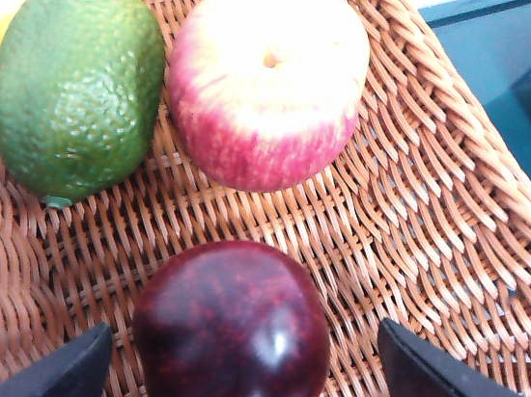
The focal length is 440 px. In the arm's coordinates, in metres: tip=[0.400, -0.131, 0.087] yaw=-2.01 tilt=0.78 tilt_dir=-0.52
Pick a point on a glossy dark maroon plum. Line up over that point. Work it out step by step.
Glossy dark maroon plum: pixel (232, 342)
Spot straight below the gripper: (250, 333)
Offset right in the picture ≈ -0.005 m
Offset up in the picture ≈ -0.005 m
Picture right, in the arm's axes = (cos(yaw), sin(yaw)) = (cos(-2.01), sin(-2.01)) = (-0.425, -0.905)
Picture up, in the arm's axes = (-sin(yaw), cos(yaw)) = (0.905, -0.425)
Move = offset right * picture right + offset up * picture up = -0.005 * (-0.425, -0.905) + (-0.005) * (0.905, -0.425) = (-0.002, 0.007) m
Goal = tip + move = (0.400, -0.131) + (-0.002, 0.007) = (0.398, -0.124) m
Distance to move = sqrt((-0.002)^2 + 0.007^2) = 0.007 m
Lined up already (within 0.02 m)? 0.007 < 0.02, so yes
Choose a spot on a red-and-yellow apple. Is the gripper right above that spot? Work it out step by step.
Red-and-yellow apple: pixel (267, 88)
Spot straight below the gripper: (250, 333)
Offset right in the picture ≈ 0.005 m
Offset up in the picture ≈ 0.070 m
Picture right, in the arm's axes = (cos(yaw), sin(yaw)) = (cos(-2.01), sin(-2.01)) = (-0.425, -0.905)
Picture up, in the arm's axes = (-sin(yaw), cos(yaw)) = (0.905, -0.425)
Move = offset right * picture right + offset up * picture up = 0.005 * (-0.425, -0.905) + 0.070 * (0.905, -0.425) = (0.061, -0.034) m
Goal = tip + move = (0.400, -0.131) + (0.061, -0.034) = (0.461, -0.165) m
Distance to move = sqrt(0.061^2 + (-0.034)^2) = 0.070 m
Lined up (within 0.02 m)? 0.070 >= 0.02, so no
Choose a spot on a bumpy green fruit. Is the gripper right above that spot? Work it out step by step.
Bumpy green fruit: pixel (76, 92)
Spot straight below the gripper: (250, 333)
Offset right in the picture ≈ -0.055 m
Offset up in the picture ≈ 0.073 m
Picture right, in the arm's axes = (cos(yaw), sin(yaw)) = (cos(-2.01), sin(-2.01)) = (-0.425, -0.905)
Picture up, in the arm's axes = (-sin(yaw), cos(yaw)) = (0.905, -0.425)
Move = offset right * picture right + offset up * picture up = -0.055 * (-0.425, -0.905) + 0.073 * (0.905, -0.425) = (0.089, 0.019) m
Goal = tip + move = (0.400, -0.131) + (0.089, 0.019) = (0.489, -0.112) m
Distance to move = sqrt(0.089^2 + 0.019^2) = 0.091 m
Lined up (within 0.02 m)? 0.091 >= 0.02, so no
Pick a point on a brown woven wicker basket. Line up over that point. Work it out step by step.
Brown woven wicker basket: pixel (433, 236)
Spot straight below the gripper: (250, 333)
Offset right in the picture ≈ 0.072 m
Offset up in the picture ≈ 0.042 m
Picture right, in the arm's axes = (cos(yaw), sin(yaw)) = (cos(-2.01), sin(-2.01)) = (-0.425, -0.905)
Picture up, in the arm's axes = (-sin(yaw), cos(yaw)) = (0.905, -0.425)
Move = offset right * picture right + offset up * picture up = 0.072 * (-0.425, -0.905) + 0.042 * (0.905, -0.425) = (0.007, -0.083) m
Goal = tip + move = (0.400, -0.131) + (0.007, -0.083) = (0.407, -0.214) m
Distance to move = sqrt(0.007^2 + (-0.083)^2) = 0.083 m
Lined up already (within 0.02 m)? 0.083 >= 0.02, so no
